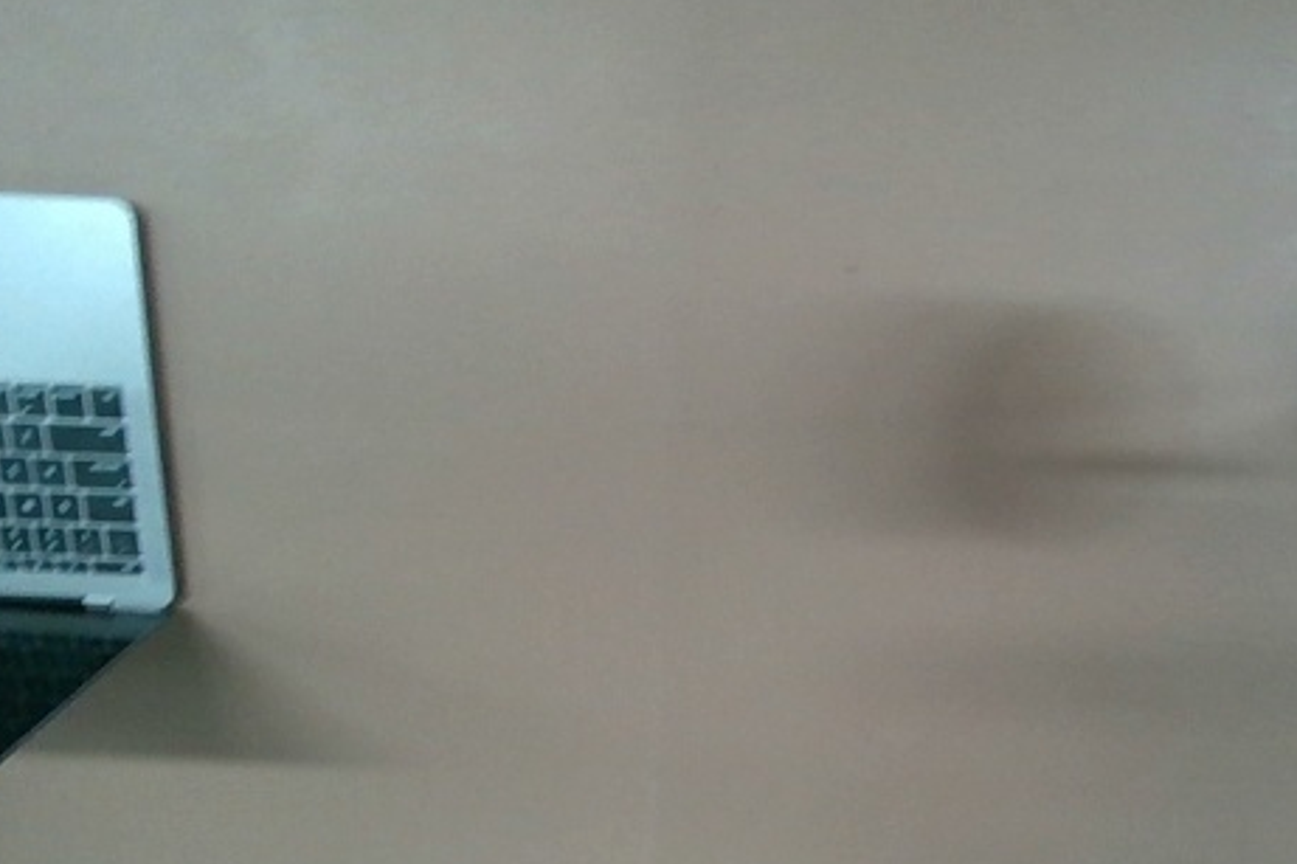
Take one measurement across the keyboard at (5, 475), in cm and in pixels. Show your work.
True span ≈ 10.2 cm
Edge pixels: (2, 571), (8, 382)
Span in pixels = sqrt((8 - 2)^2 + (571 - 382)^2) = 189 px
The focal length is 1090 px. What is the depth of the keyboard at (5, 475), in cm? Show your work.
Distance from the camera = focal length * true span / span in pixels = 1090 * 10.2 / 189 = 58.8 cm
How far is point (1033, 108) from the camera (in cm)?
52.7
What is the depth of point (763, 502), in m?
0.577
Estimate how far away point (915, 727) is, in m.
0.611
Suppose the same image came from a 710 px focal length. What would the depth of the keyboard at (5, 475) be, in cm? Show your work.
Distance from the camera = focal length * true span / span in pixels = 710 * 10.2 / 189 = 38.3 cm
